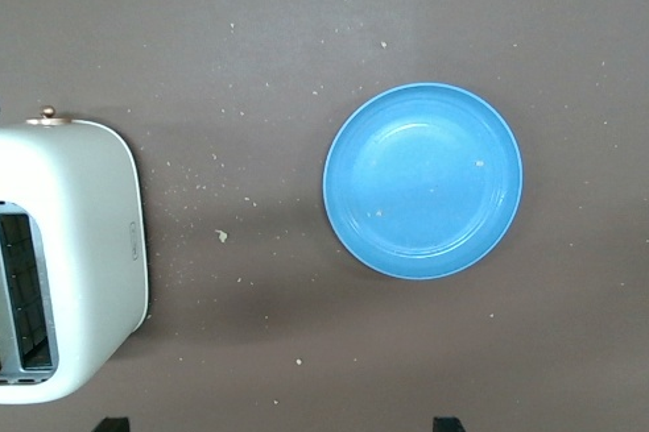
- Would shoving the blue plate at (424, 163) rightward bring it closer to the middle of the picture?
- no
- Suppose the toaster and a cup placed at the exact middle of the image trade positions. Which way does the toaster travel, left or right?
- right
